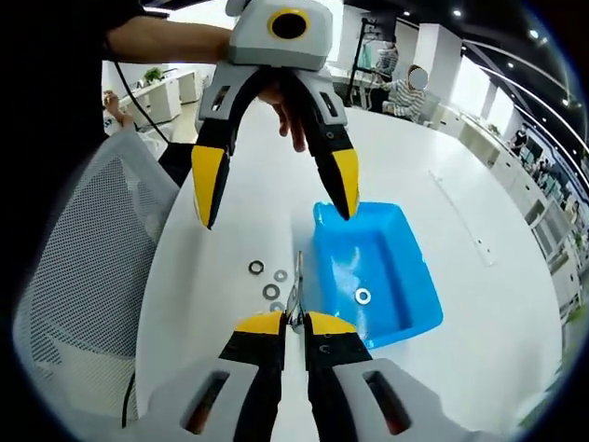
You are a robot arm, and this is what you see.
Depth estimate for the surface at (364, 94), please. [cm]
187.0 cm.
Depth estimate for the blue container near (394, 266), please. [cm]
23.4 cm.
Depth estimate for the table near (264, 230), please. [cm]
26.8 cm.
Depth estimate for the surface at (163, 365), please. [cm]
13.5 cm.
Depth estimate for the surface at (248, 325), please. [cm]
8.4 cm.
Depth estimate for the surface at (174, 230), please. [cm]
25.5 cm.
